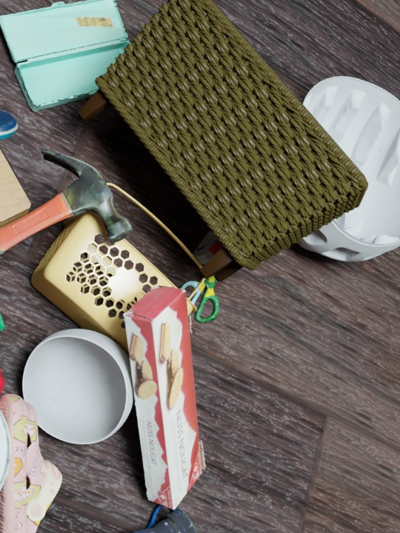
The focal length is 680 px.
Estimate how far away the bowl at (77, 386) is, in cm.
80.2
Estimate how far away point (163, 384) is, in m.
0.768
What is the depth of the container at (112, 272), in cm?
84.8
